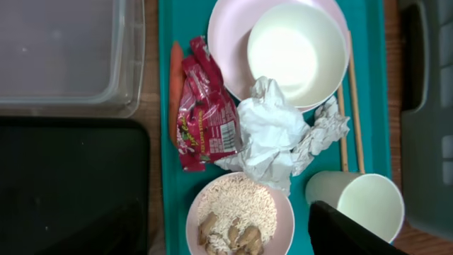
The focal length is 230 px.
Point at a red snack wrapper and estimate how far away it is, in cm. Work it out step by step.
Position in the image: (208, 135)
Edge pixels: (179, 105), (232, 101)
Apparent span = sqrt((232 - 179)^2 + (105 - 101)^2) = 53 px
Real span: about 5.8 cm
Distance from the camera = focal length * real span / apparent span = 230 * 5.8 / 53 = 25.2 cm
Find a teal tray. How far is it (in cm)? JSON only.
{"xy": [185, 14], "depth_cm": 28.9}
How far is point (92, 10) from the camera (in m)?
0.274
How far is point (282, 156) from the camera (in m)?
0.255
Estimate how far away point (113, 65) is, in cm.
18.0
